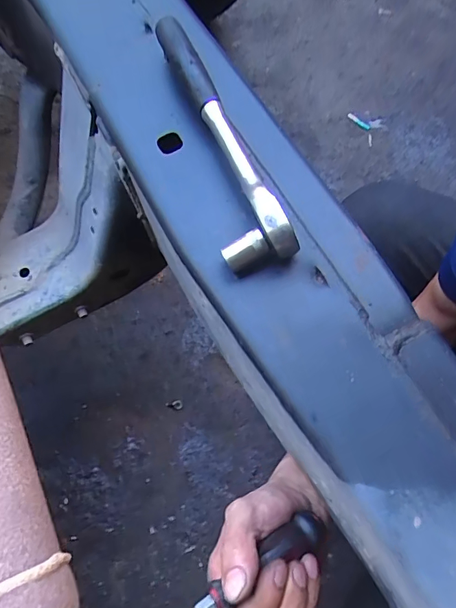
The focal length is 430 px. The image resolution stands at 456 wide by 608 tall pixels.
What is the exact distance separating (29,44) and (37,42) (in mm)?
16

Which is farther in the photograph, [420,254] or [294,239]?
[420,254]

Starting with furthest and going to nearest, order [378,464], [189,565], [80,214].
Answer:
[189,565]
[80,214]
[378,464]

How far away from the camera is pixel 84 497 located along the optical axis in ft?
2.385

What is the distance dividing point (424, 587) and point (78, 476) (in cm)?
65.9

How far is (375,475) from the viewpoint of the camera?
21.6 centimetres

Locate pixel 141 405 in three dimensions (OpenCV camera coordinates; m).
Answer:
(-0.157, 0.184, 0.777)

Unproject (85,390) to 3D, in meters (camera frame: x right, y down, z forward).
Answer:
(-0.263, 0.160, 0.796)

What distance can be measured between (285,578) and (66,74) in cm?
39.5

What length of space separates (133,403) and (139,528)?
20.4 cm

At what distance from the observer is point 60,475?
0.740m

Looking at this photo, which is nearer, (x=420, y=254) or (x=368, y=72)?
(x=420, y=254)

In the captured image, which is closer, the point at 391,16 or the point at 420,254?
the point at 420,254

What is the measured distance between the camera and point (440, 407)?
0.228 metres

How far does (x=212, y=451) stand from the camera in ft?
2.461

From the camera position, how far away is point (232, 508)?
32.0 centimetres

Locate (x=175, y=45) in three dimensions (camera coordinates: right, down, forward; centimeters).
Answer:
(-3.5, -17.4, 29.0)

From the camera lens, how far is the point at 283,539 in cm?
31.6

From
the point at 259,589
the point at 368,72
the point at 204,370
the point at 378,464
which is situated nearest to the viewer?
the point at 378,464

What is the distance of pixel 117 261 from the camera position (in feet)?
1.442

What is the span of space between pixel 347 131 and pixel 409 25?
392mm

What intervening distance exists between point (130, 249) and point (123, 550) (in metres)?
0.534

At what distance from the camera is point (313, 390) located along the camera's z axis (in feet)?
0.770
